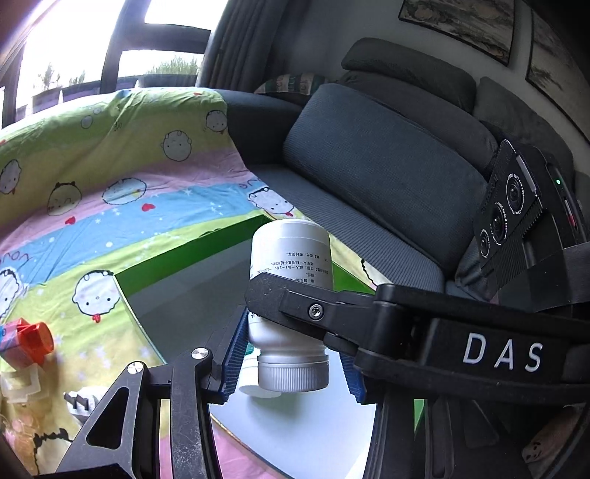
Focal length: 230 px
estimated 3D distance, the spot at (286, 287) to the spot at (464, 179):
28 in
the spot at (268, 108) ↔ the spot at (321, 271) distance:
29 in
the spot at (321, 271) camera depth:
4 in
